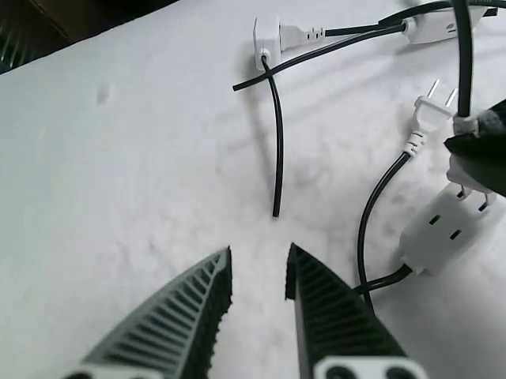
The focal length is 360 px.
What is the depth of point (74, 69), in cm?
32.0
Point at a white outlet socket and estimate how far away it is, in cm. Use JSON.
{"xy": [461, 217], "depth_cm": 17.2}
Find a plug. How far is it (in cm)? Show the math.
Location: (432, 114)
Opposite edges: (414, 104), (438, 128)
Span in pixels = √((438 − 414)² + (128 − 104)²) = 34 px
Physical span ≈ 2.0 cm
Distance = focal length × physical span ÷ span in pixels = 360 × 2.0 ÷ 34 = 21.2 cm
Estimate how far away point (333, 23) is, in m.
0.26
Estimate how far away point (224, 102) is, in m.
0.26
